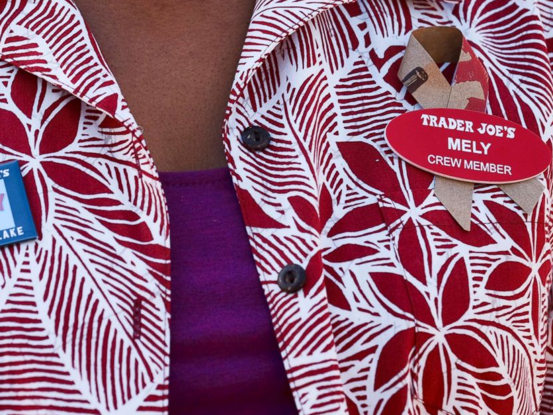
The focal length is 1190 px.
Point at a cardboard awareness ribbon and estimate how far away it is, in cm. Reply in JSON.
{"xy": [454, 98], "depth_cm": 53.9}
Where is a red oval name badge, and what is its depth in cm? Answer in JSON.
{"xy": [468, 145], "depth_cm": 53.2}
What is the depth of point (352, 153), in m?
0.525
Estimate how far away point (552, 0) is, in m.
0.571
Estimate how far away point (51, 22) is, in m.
0.518
